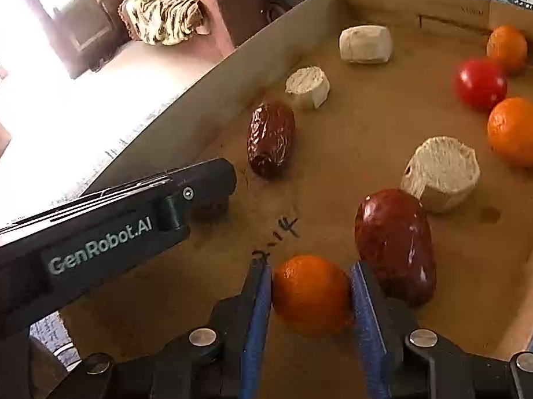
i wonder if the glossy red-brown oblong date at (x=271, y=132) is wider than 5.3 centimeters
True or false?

false

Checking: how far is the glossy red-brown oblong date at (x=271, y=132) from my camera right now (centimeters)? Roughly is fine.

18

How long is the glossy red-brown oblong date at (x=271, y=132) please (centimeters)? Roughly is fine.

4

